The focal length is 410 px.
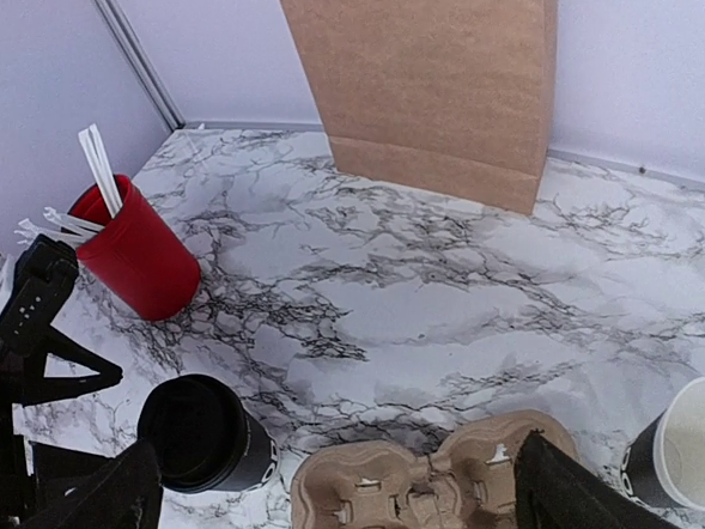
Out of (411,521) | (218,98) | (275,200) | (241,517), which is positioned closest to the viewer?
(411,521)

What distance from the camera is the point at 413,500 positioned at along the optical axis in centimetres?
26.1

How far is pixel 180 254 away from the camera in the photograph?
1.511 ft

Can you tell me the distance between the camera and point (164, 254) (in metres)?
0.431

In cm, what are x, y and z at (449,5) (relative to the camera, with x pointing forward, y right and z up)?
(28.0, 8.0, 20.6)

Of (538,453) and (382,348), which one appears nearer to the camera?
(538,453)

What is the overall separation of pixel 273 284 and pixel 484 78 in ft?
1.012

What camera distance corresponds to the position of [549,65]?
0.318 metres

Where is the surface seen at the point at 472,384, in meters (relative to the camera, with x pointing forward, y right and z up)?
(0.344, 0.106, -0.106)

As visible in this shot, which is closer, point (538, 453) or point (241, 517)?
point (538, 453)

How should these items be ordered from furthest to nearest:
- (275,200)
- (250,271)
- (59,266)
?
1. (275,200)
2. (250,271)
3. (59,266)

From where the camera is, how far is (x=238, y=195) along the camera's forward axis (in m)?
0.572

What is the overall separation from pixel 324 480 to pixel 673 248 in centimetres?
42.9

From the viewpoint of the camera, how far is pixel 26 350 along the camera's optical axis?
0.146m

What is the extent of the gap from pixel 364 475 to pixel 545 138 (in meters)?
0.363

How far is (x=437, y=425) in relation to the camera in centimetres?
33.1

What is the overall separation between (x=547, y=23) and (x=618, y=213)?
9.67 inches

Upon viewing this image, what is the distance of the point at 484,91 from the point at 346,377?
291mm

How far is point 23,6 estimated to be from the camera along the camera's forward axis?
42.8cm

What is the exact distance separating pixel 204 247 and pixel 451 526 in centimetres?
43.9

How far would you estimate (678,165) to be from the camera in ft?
1.399

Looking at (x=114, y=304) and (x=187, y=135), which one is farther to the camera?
(x=187, y=135)

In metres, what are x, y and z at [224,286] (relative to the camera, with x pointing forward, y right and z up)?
(0.476, -0.152, -0.027)
